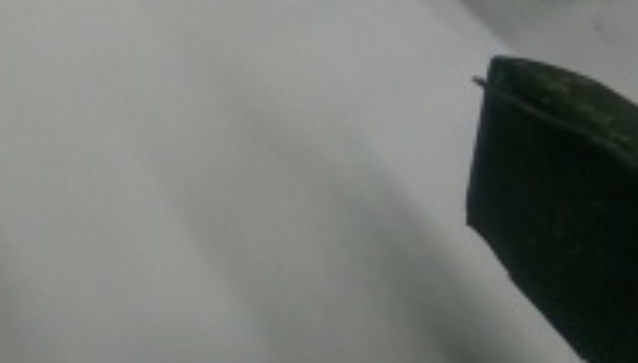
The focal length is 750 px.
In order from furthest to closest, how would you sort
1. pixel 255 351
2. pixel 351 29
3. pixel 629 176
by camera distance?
pixel 351 29 → pixel 255 351 → pixel 629 176

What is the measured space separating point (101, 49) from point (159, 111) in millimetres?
21

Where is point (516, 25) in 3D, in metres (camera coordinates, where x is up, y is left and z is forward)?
(0.030, -0.037, 0.150)

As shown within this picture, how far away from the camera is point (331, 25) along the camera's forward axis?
153 mm

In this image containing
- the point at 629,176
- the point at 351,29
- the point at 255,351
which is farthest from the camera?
the point at 351,29

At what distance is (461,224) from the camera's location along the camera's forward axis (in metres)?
0.14

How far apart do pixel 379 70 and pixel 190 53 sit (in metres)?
0.04

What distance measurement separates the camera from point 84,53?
15.4cm

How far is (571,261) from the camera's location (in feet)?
0.30

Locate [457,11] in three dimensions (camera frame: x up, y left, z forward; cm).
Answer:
(3.3, -2.6, 15.2)

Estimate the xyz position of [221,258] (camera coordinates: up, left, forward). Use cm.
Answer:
(-1.4, 1.8, 13.7)

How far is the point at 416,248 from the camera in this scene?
0.14 meters

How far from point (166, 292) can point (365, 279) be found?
35mm

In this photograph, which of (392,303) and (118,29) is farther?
(118,29)

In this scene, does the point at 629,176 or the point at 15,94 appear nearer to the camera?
the point at 629,176

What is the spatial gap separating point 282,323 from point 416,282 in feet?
0.08

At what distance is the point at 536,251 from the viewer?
96 millimetres

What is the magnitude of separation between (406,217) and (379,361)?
0.03 metres

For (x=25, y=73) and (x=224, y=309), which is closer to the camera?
(x=224, y=309)

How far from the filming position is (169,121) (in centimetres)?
14.7

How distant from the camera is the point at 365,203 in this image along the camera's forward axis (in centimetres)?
13.9

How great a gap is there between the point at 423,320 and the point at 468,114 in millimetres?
39

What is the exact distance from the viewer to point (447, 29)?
0.15m
